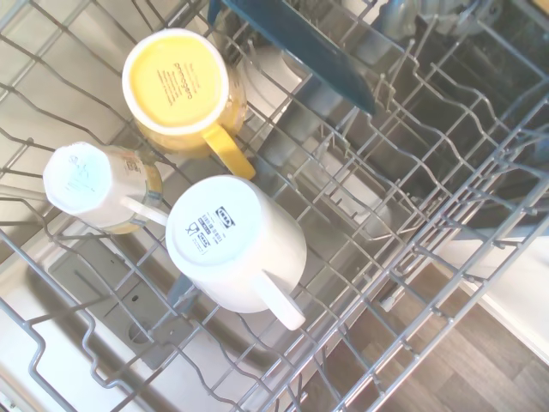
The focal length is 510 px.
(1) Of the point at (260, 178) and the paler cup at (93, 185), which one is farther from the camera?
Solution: The point at (260, 178) is deeper.
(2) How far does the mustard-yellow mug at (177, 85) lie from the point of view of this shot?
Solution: About 40.2 cm from the camera.
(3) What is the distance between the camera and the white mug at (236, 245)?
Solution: Roughly 37.7 cm from the viewpoint.
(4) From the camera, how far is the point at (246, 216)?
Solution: I'd say 38.2 cm.
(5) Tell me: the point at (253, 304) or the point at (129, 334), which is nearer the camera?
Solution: The point at (253, 304) is nearer the lens.
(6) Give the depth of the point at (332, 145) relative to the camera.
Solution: It's about 53.5 cm away.
